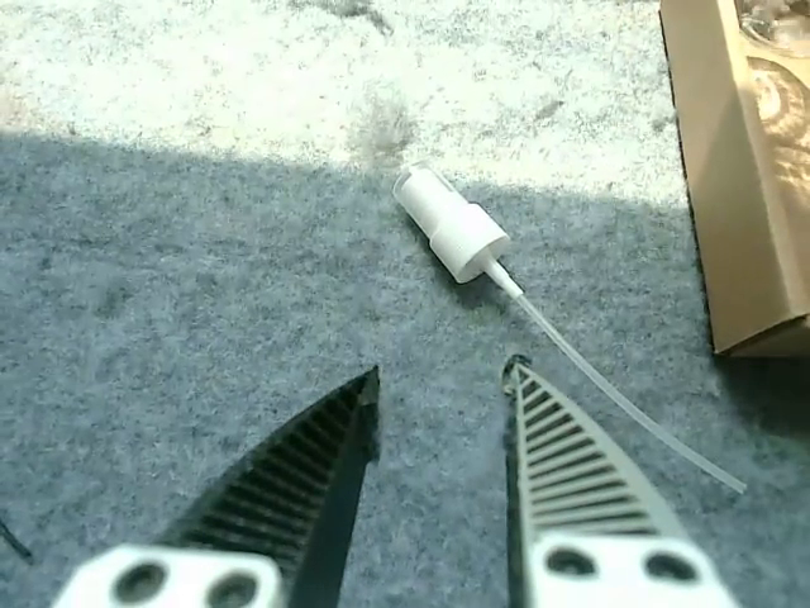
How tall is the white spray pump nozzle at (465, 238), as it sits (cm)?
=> 2.1 cm
